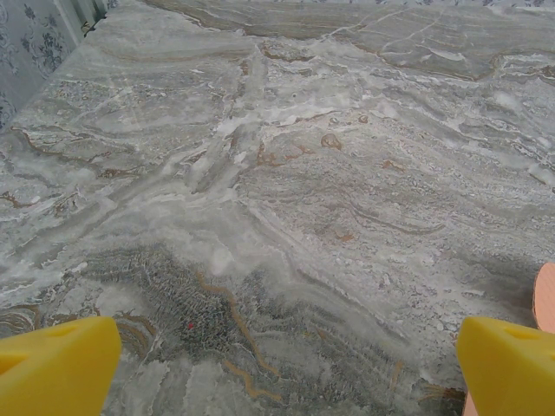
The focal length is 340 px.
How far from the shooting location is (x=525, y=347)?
0.071m

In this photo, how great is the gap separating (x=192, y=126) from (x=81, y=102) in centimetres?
9.9

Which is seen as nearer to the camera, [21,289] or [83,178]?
[21,289]

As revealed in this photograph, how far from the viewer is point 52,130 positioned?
24.4 centimetres

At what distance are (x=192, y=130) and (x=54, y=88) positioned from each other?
13.8 cm

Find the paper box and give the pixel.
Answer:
[546, 299]

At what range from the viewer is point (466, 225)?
18.5 centimetres

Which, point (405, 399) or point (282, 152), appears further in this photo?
point (282, 152)

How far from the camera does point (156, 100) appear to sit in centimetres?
26.3

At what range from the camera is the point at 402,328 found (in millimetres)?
152

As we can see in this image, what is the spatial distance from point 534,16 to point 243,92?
30.6 cm

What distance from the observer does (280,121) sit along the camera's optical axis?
243 millimetres

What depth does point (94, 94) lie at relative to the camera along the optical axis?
27.1 cm

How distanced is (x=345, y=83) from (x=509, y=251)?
16.9 cm

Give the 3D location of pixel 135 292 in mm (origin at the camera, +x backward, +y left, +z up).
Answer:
(-166, 72, -41)

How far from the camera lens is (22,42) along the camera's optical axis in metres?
0.340

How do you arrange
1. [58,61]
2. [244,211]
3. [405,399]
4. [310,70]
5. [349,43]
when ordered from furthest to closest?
[58,61], [349,43], [310,70], [244,211], [405,399]

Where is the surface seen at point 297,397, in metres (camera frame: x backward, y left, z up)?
(-0.137, -0.006, -0.076)
